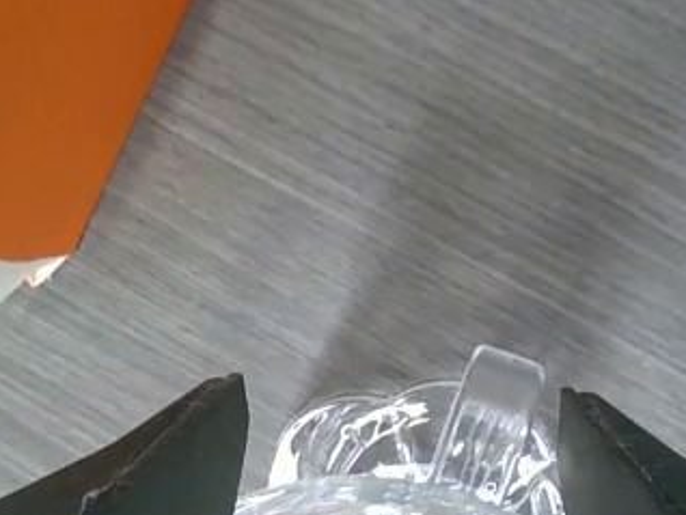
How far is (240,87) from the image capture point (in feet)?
0.718

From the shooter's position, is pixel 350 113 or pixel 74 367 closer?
pixel 350 113

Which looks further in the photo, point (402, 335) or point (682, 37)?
point (402, 335)

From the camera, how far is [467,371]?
21.6 cm

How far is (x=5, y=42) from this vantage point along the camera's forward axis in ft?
0.483

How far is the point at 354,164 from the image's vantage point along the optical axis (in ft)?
0.707

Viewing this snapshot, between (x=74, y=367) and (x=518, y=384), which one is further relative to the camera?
(x=74, y=367)

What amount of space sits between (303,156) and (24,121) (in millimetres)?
71

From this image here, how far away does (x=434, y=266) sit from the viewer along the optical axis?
215 millimetres

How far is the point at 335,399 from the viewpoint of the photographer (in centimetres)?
22.6

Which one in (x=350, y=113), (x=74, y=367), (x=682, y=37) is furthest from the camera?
(x=74, y=367)

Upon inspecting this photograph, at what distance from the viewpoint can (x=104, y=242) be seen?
0.234m

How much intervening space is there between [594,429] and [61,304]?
168 millimetres

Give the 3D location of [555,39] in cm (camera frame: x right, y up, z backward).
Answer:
(5.1, 5.2, -20.0)

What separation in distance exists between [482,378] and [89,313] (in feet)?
0.357

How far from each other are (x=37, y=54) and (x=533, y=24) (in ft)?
0.362

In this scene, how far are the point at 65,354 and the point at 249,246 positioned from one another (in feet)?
0.207

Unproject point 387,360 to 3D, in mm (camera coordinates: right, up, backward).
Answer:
(12, -27, -222)

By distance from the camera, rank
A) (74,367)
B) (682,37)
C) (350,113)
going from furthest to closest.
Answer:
1. (74,367)
2. (350,113)
3. (682,37)

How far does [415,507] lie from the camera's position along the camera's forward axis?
211 mm

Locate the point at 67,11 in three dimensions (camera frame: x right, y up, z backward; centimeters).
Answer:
(-5.0, 4.5, -16.2)

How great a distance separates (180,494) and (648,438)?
63 mm

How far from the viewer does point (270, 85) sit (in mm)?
217
